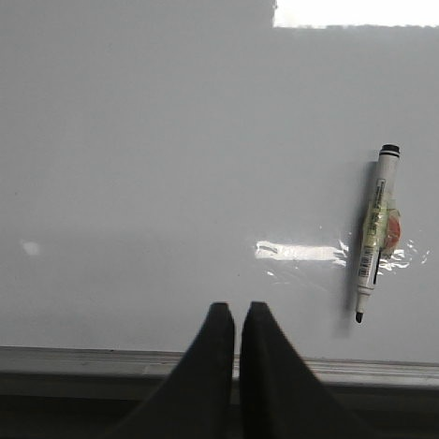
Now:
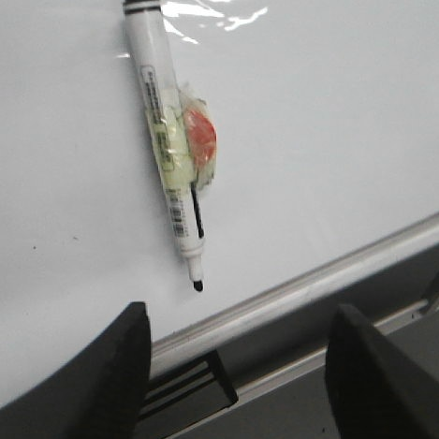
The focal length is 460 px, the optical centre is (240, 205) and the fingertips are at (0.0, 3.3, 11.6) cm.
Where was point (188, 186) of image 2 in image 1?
[378, 248]
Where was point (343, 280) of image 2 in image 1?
out of view
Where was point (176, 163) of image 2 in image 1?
[377, 231]
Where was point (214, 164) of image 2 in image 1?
[395, 249]
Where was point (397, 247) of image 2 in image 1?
out of view
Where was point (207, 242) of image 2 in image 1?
[375, 295]
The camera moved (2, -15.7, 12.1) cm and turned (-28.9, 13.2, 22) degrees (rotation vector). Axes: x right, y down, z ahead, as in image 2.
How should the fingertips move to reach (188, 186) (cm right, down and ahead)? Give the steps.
Match in image 1: (378, 248)
Lens distortion: small
Corrected for the turn = (378, 248) rotated by (28.9, -13.2, -22) degrees = (236, -27)
Disparity in y = -27 - 186 = -213 px
Pixels from centre = -27 - 205 = -232 px
Depth = (focal length × move down - pixels from centre × move ahead) / disparity = (460 × (-15.7) - (-232) × 12.1) / (-213) = (-7222 - (-2807.2)) / (-213) = -4414.8 / (-213) = 20.7 cm
Right of the camera = (x - centre x) × depth / focal length = (188 - 240) × 20.7 / 460 = -2.3 cm
Down from the camera = (y - centre y) × depth / focal length = (186 - 205) × 20.7 / 460 = -0.9 cm
Offset = (right, down, depth) - fingertips = (-2.3, -0.9, 20.7) - (0.0, 3.3, 11.6) = (-2.3, -4.2, 9.1) cm
Between the fingers? no
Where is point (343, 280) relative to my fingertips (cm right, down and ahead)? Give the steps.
Match in image 1: out of view, so can't triangulate
Depth ≈ 27.8 cm
Right of the camera = (x - centre x) × depth / focal length = (343 - 240) × 27.8 / 460 = 6.2 cm
Down from the camera = (y - centre y) × depth / focal length = (280 - 205) × 27.8 / 460 = 4.5 cm
Offset = (right, down, depth) - fingertips = (6.2, 4.5, 27.8) - (0.0, 3.3, 11.6) = (6.2, 1.2, 16.2) cm
Between the fingers? no
